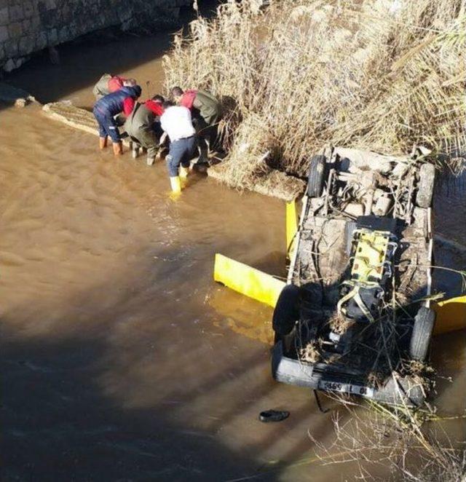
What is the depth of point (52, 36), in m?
15.977
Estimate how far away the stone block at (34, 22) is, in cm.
1535.2
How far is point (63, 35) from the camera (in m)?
16.289
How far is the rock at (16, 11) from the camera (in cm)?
1470.3
